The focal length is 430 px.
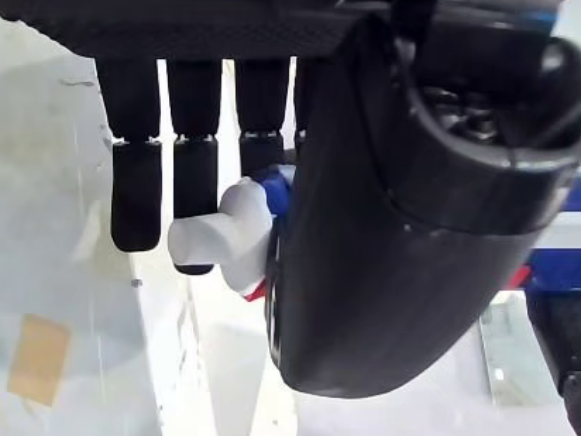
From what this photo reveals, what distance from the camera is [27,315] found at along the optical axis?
0.200m

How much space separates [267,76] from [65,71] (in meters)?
0.125

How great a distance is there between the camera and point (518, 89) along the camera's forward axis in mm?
54

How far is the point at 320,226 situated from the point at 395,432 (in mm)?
763

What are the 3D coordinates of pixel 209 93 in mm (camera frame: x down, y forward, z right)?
(-36, 119, -23)

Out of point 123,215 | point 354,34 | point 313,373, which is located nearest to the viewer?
point 354,34

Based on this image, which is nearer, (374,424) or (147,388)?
(147,388)

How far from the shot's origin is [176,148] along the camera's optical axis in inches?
5.09

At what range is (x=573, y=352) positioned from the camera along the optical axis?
11.1cm

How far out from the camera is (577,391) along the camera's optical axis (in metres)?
0.109

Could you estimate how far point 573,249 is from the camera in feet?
0.376

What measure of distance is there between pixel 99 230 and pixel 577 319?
7.20 inches

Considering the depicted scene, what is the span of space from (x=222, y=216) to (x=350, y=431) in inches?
28.45

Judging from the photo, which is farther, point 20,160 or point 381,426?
point 381,426

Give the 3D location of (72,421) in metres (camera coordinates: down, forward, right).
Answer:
(0.098, 0.205, -0.106)

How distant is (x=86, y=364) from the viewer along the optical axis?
7.94 inches

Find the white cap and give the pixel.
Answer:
[229,233]

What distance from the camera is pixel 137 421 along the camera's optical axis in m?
0.204
